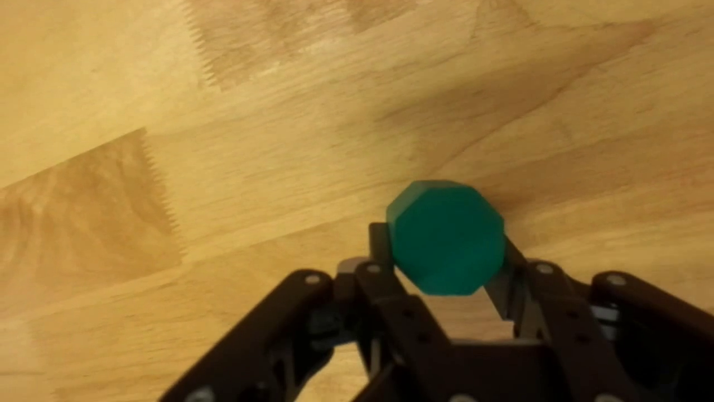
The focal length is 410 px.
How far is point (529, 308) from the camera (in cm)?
11.3
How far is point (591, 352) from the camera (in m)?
0.083
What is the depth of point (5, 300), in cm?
26.1
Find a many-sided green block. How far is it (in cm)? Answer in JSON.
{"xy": [444, 221], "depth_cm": 14.0}
